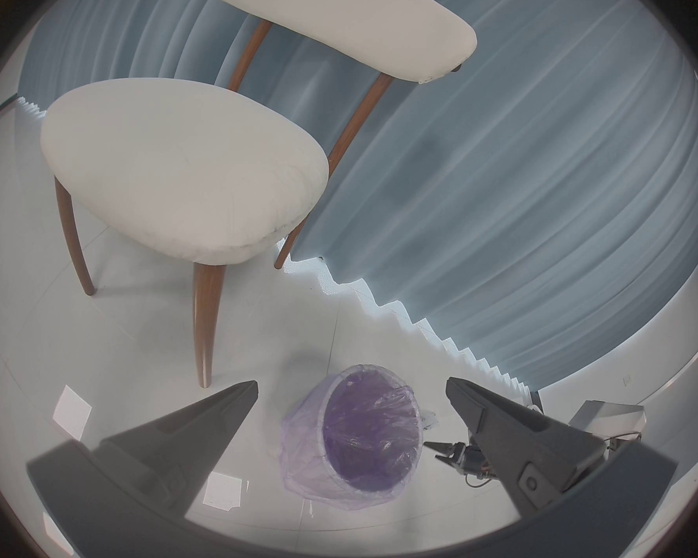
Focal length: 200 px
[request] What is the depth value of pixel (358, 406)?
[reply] 414 millimetres.
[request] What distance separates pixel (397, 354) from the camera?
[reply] 795 millimetres.
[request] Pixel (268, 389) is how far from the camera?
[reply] 474 millimetres.
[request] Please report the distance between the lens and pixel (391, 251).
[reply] 666 millimetres.
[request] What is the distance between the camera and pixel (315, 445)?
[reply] 264 millimetres.
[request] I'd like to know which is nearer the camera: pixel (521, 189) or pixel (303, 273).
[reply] Pixel (521, 189).
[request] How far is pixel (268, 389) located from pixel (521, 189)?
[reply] 910 millimetres.
